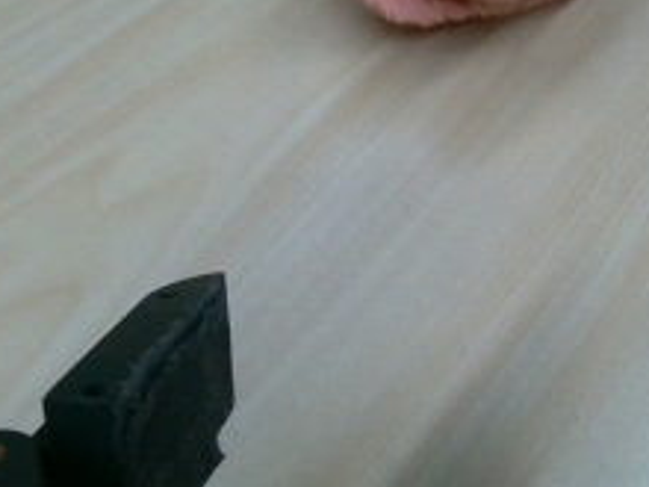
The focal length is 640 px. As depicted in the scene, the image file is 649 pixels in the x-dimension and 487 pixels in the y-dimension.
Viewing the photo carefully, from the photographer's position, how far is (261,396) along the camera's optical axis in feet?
0.47

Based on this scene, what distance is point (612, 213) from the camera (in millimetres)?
160

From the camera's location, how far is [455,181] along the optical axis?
0.17 meters

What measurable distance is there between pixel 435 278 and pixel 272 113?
6.5 centimetres

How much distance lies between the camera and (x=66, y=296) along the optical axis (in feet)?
0.51

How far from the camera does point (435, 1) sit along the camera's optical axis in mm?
179

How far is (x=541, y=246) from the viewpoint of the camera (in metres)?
0.16

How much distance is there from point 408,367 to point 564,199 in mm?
62

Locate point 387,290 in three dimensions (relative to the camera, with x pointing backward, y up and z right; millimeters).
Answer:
(-153, -11, 16)

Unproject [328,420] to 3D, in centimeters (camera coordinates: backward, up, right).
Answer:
(-13.9, -3.9, 0.1)

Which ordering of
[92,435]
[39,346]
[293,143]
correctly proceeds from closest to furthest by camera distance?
[92,435] → [39,346] → [293,143]

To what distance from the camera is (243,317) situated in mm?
152

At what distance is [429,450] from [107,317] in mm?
79

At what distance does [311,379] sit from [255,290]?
26 millimetres

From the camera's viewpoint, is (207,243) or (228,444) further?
(207,243)

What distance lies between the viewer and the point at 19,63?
191 millimetres

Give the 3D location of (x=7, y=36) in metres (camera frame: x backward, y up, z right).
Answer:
(-0.196, 0.058, -0.089)

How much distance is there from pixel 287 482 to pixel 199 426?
0.178 ft

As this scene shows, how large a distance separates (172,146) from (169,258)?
0.03 metres

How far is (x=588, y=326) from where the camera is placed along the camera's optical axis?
14.6 cm

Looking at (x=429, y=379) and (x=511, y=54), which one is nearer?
(x=429, y=379)

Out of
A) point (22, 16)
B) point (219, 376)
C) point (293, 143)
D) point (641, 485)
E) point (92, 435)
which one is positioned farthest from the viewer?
point (22, 16)
